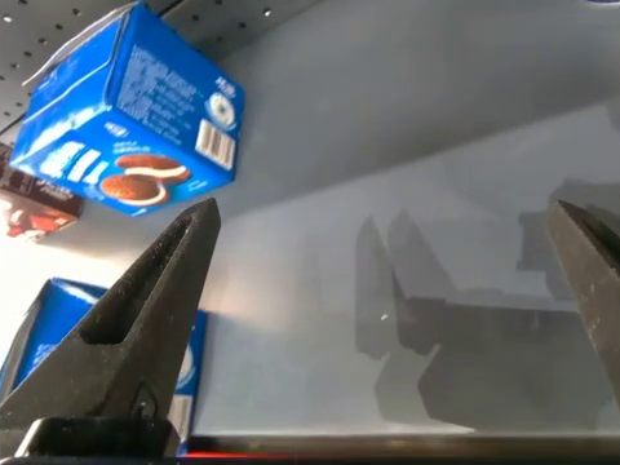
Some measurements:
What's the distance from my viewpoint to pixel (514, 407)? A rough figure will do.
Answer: 6 inches
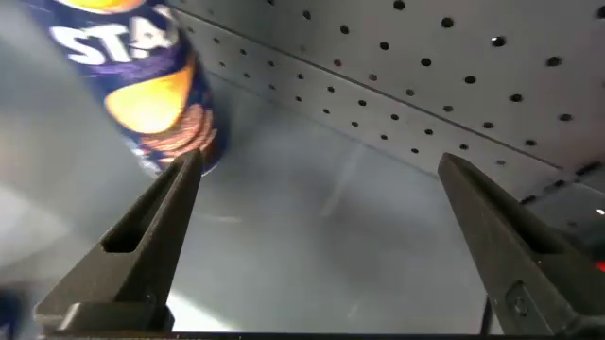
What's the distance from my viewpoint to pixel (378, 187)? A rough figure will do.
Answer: 9 inches
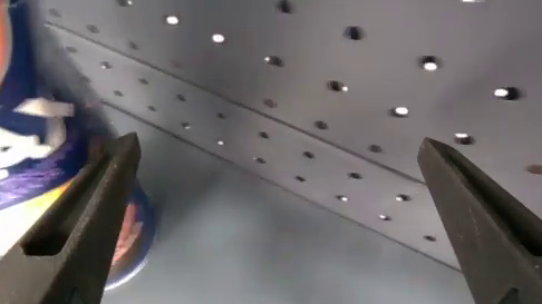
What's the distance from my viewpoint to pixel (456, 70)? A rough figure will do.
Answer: 4 inches
